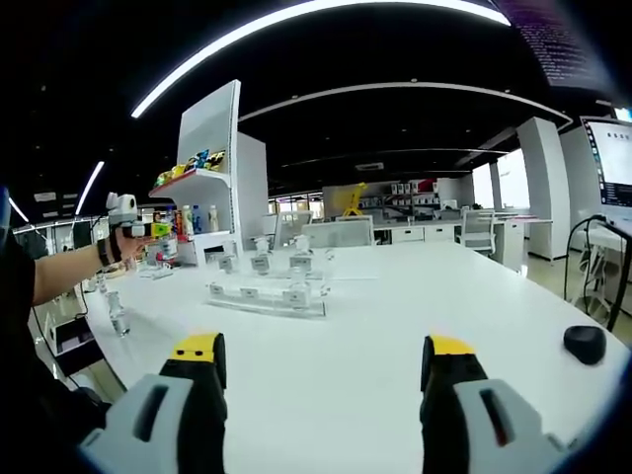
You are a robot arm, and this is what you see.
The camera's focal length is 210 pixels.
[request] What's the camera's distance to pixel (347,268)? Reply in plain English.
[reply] The camera sees pixel (347,268) at a depth of 30.4 inches.
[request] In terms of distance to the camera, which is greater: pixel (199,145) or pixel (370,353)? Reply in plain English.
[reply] Comparing pixel (370,353) and pixel (199,145), the more distant object is pixel (199,145).
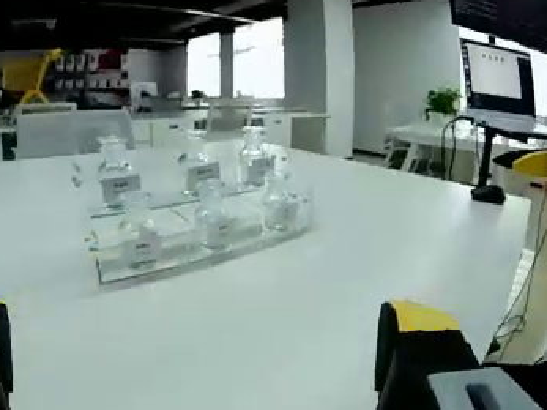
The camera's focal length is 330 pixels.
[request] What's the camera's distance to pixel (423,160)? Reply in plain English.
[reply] The camera sees pixel (423,160) at a depth of 98.3 inches.
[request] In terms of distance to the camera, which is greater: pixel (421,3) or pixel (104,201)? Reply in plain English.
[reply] Comparing pixel (104,201) and pixel (421,3), the more distant object is pixel (421,3).
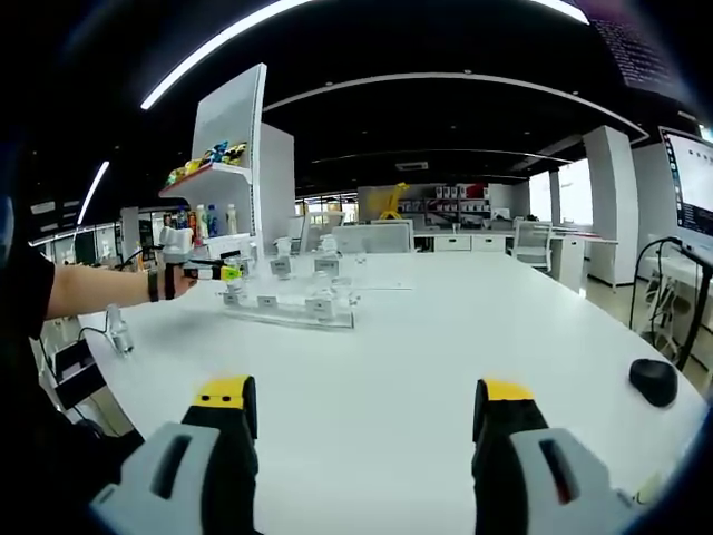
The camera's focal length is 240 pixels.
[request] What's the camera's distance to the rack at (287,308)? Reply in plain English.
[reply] The camera sees the rack at (287,308) at a depth of 16.6 inches.
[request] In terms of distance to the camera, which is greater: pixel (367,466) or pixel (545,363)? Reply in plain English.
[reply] Comparing pixel (545,363) and pixel (367,466), the more distant object is pixel (545,363).
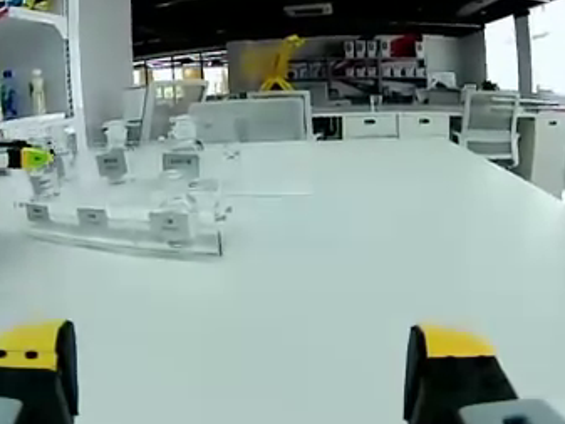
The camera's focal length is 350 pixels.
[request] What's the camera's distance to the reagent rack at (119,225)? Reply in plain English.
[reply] The camera sees the reagent rack at (119,225) at a depth of 16.2 inches.
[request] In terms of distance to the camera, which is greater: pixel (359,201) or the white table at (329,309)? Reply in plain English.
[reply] Comparing the white table at (329,309) and pixel (359,201), the more distant object is pixel (359,201).
